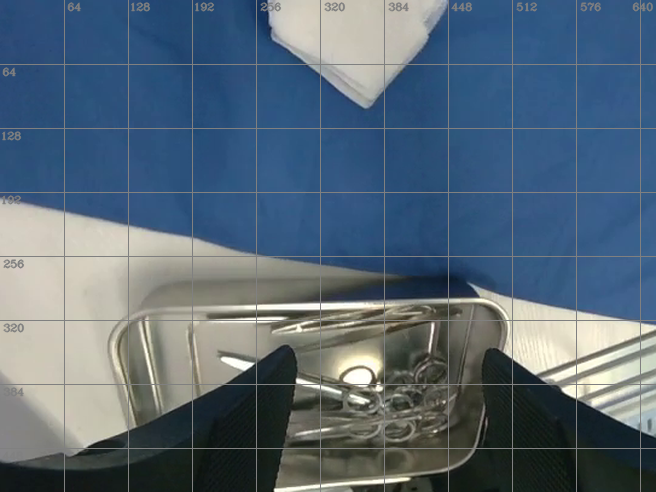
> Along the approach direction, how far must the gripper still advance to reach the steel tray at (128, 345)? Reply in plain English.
6.9 cm or so.
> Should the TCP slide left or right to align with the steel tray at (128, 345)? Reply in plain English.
Left, as far as I can tell.
